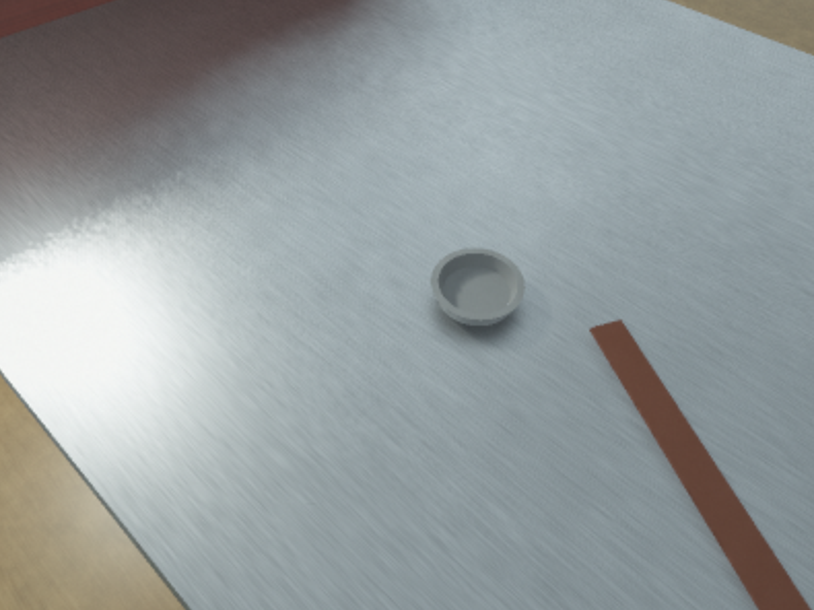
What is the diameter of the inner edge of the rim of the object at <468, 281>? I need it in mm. 54
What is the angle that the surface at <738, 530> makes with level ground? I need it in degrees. 0
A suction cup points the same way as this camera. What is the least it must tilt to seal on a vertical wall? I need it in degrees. 52
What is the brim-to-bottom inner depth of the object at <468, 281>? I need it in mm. 10
